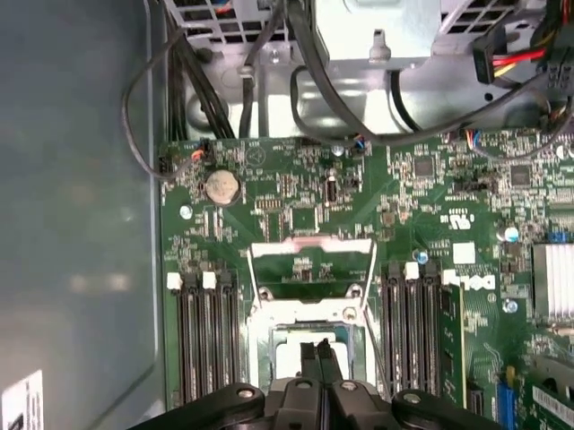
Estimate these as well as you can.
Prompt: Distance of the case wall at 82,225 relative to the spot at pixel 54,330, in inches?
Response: approximately 1.6 in

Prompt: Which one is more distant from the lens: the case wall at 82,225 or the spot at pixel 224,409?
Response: the case wall at 82,225

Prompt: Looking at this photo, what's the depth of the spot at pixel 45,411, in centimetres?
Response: approximately 11.8 cm

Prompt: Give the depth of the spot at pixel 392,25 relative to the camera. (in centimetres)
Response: approximately 13.5 cm

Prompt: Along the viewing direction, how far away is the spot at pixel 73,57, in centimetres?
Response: approximately 13.8 cm

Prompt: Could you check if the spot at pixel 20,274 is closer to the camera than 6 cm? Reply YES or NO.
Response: NO

